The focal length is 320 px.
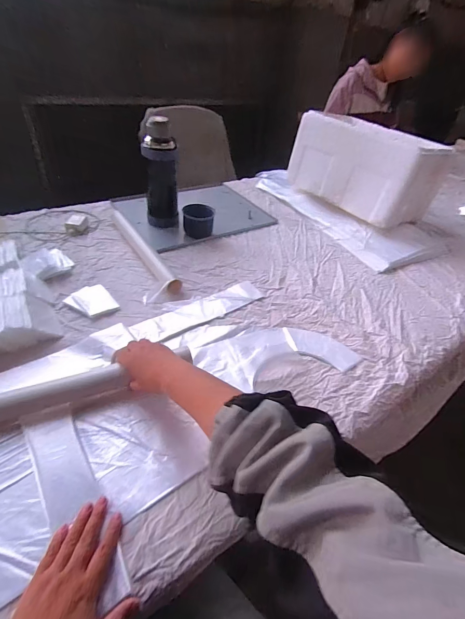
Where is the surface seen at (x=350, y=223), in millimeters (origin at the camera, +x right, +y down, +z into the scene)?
(372, -271, 1001)

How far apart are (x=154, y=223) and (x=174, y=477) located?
724 mm

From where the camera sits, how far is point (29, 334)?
54.0cm

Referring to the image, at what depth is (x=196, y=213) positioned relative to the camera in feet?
2.870

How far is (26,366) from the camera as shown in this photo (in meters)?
0.533

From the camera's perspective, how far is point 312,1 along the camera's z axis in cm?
198.3

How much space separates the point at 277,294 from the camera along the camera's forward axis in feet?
2.429

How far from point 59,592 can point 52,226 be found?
81.6 cm

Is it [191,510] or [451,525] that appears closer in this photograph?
[191,510]

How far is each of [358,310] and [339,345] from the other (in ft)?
0.442

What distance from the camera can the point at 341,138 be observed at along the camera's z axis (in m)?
0.968

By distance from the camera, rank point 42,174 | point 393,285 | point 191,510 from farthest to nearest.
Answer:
point 42,174, point 393,285, point 191,510

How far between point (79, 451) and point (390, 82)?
6.321ft

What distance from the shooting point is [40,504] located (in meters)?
0.386

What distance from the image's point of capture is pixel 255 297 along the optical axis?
72.6cm

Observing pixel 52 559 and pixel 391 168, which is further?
pixel 391 168

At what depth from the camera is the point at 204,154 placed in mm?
1542

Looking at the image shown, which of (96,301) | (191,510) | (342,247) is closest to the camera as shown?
(191,510)

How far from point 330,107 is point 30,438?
177.5 centimetres

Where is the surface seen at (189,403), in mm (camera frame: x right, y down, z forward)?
(-54, 118, 400)

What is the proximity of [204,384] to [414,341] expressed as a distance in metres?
0.498

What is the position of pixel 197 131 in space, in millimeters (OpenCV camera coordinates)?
(-164, -834, 1485)

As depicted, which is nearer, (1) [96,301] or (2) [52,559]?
(2) [52,559]
